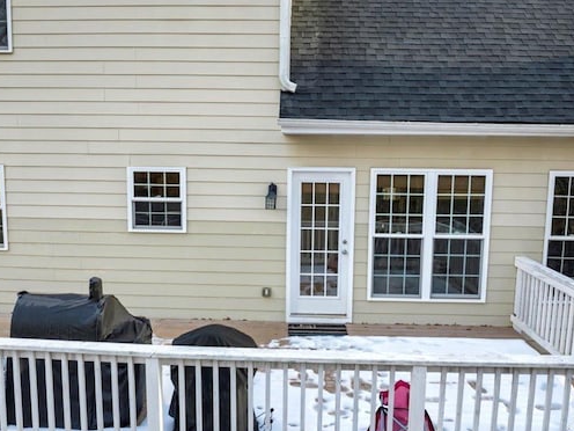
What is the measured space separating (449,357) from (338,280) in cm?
302

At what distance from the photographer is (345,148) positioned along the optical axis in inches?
214

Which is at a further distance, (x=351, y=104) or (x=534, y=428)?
(x=351, y=104)

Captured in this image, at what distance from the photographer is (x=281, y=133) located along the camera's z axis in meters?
5.40

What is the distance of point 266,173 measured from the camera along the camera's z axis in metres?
5.47

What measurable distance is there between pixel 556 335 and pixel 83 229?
486 cm

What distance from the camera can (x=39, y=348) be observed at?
2723 mm

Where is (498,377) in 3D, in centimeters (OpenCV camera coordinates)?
(109, 84, 266)

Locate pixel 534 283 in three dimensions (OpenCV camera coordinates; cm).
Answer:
(245, 67, 512)

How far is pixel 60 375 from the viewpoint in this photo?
3125 millimetres

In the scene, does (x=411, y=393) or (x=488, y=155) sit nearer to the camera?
(x=411, y=393)

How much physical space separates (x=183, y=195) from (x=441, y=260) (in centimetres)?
289

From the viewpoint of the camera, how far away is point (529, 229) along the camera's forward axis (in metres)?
5.55

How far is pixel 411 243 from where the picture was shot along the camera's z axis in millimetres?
5594

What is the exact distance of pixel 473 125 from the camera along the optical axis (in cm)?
516

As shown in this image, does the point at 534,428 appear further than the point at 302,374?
Yes

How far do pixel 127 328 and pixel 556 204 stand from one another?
4.58 m

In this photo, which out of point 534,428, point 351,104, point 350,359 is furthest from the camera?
point 351,104

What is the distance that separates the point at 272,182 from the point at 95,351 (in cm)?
310

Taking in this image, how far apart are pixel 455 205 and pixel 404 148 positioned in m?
0.83

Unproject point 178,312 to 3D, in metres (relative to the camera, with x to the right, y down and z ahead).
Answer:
(-1.21, 1.08, 5.70)

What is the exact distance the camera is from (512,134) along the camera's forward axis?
5.22m

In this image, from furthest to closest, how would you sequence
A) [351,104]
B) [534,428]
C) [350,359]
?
[351,104] > [534,428] > [350,359]
